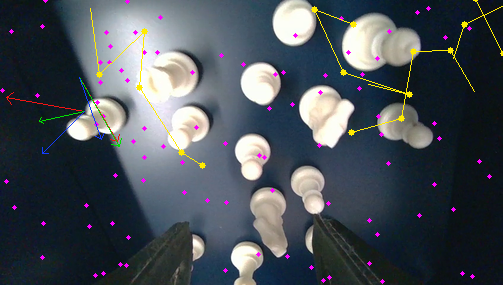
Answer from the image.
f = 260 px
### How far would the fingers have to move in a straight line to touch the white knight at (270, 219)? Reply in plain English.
It's 0.7 inches.

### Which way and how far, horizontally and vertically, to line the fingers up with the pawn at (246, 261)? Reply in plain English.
Move 0.2 inches left and 1.7 inches down.

